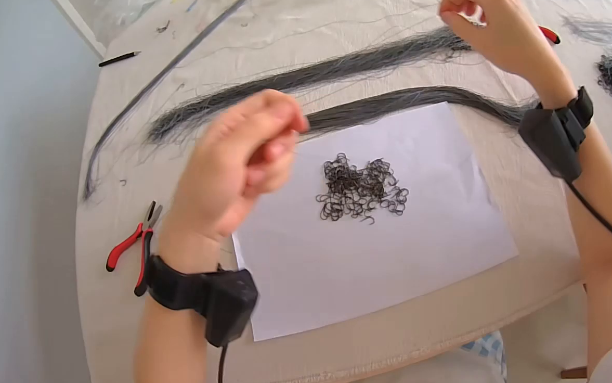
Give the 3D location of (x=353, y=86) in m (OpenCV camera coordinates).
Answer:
(0.060, -0.139, 0.402)

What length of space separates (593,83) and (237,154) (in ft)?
1.739

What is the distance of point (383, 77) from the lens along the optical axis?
39.9 centimetres

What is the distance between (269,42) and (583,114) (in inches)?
17.00

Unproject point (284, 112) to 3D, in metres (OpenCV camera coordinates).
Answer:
(-0.015, -0.054, 0.214)

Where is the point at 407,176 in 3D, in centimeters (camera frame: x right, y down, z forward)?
(11.3, -1.7, 34.1)

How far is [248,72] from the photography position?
44.1cm

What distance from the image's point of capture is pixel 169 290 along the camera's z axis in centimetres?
21.8

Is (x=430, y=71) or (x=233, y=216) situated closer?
(x=233, y=216)

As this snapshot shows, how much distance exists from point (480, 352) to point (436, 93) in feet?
1.353

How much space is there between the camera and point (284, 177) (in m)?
0.241

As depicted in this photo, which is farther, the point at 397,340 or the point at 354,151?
the point at 354,151

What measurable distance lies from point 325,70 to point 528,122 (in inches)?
11.18

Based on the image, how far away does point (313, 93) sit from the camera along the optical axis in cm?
40.9

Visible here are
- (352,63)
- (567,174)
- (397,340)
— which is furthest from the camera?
(352,63)

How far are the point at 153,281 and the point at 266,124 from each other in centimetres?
14.6

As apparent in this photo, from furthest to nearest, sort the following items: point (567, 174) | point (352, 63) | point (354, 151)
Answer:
point (352, 63) > point (354, 151) > point (567, 174)

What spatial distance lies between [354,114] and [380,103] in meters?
0.036

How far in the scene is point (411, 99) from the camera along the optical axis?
373 mm

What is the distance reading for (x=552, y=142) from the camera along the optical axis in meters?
0.196

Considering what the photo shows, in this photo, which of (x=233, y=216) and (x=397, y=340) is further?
(x=397, y=340)

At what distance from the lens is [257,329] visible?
0.309m

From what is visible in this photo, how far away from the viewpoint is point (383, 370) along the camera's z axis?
0.891ft
